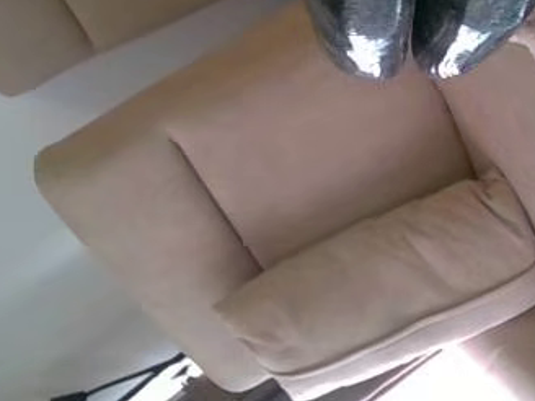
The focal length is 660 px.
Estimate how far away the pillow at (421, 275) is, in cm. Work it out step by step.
Actual size: about 45.5 cm
Edges: (248, 346), (532, 231)
Size in the image = sqrt((532 - 248)^2 + (346 - 231)^2) = 306 px
Distance from the camera = focal length * actual size / size in the image = 660 * 45.5 / 306 = 98.1 cm
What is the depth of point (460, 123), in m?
0.949
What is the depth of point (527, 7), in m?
0.078
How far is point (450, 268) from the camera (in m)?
0.942
